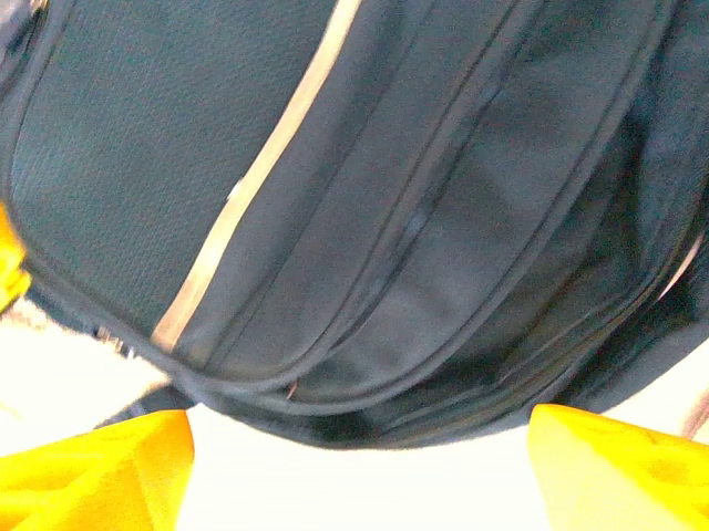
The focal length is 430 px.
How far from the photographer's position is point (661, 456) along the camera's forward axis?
2.81 inches

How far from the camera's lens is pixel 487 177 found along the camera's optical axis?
13.8 cm

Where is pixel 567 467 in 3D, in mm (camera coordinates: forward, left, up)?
(78, -39, -37)

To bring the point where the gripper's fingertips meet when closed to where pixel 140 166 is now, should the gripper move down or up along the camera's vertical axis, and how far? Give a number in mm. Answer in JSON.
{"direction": "up", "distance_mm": 71}

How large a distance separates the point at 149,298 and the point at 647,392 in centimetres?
21.7

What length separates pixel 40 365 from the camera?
1.122ft

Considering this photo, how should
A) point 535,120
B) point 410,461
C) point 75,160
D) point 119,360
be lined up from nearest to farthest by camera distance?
1. point 535,120
2. point 75,160
3. point 410,461
4. point 119,360

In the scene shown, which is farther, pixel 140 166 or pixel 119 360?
pixel 119 360

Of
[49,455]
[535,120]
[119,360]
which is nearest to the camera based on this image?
[49,455]

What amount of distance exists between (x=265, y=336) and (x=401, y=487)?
145mm

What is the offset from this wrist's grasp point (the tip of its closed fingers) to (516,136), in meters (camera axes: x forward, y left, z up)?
(0.043, -0.050, 0.076)

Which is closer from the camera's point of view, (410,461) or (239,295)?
(239,295)

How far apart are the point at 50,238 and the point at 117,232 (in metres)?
0.036

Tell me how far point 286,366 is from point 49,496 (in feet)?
0.294

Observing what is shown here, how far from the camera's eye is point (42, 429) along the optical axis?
0.341 meters

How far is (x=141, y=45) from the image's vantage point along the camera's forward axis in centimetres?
15.4

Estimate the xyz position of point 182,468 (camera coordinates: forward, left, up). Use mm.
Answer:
(90, 37, -43)

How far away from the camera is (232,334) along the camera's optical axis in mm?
148

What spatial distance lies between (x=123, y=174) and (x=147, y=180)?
0.47 inches

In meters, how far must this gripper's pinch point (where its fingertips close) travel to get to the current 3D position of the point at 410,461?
0.162

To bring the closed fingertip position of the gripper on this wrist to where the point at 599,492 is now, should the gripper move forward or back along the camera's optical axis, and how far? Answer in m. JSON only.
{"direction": "back", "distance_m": 0.025}

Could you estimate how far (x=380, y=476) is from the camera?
0.793 feet

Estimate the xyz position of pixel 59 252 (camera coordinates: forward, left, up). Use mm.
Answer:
(168, 116, 5)

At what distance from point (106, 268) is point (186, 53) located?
82 millimetres

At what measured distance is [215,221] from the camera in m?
0.144

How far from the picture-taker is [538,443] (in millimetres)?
90
